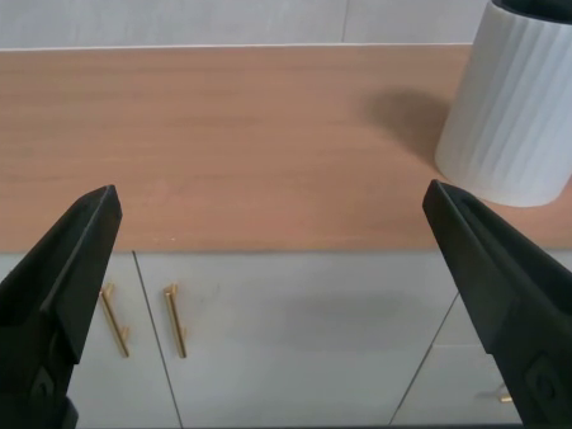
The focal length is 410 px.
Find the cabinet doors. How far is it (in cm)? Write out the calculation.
Pixel: (282, 350)
Edge pixels: (159, 340), (432, 338)
Span in the image = sqrt((432 - 159)^2 + (340 - 338)^2) = 273 px
Real span: about 38.5 cm
Distance = focal length * real span / span in the image = 410 * 38.5 / 273 = 57.8 cm
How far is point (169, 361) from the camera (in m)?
0.628
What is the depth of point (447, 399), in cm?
72.8
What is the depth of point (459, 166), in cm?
47.4
